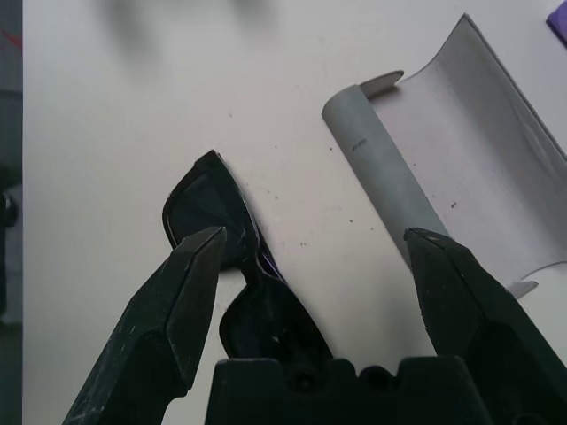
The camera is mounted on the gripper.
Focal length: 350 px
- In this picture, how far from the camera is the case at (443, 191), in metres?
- Approx. 0.215 m.
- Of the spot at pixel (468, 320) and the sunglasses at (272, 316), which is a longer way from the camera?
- The sunglasses at (272, 316).
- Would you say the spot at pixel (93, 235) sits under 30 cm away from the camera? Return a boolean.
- True
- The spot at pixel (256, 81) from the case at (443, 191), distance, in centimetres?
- Approx. 13.7 cm.
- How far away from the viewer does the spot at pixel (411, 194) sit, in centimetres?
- Approx. 18.7 cm.
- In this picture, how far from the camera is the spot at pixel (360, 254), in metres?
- Approx. 0.206 m.
